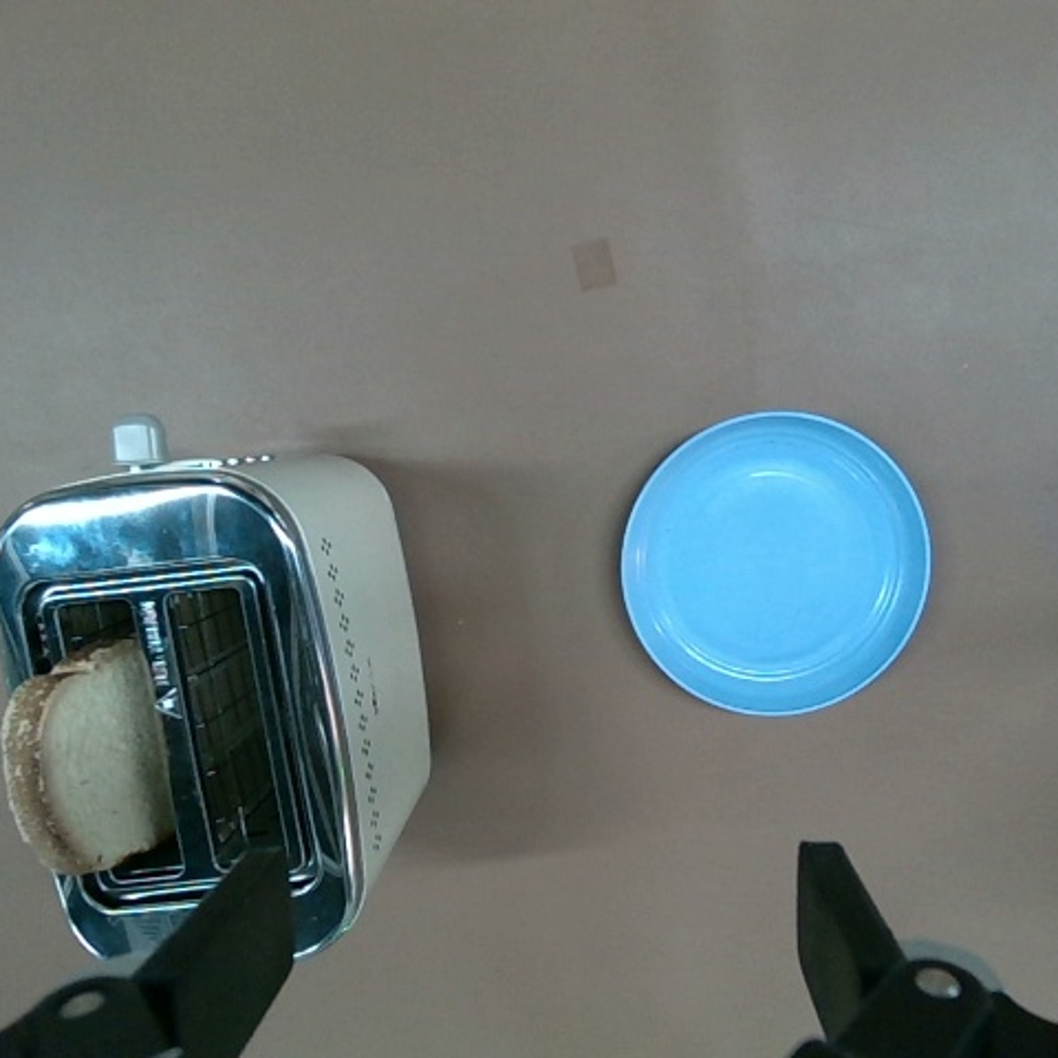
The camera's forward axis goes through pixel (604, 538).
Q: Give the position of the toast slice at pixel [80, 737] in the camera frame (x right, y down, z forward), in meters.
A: (-0.234, 0.089, 0.377)
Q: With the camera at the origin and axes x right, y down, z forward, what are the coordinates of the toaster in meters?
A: (-0.161, 0.015, 0.389)
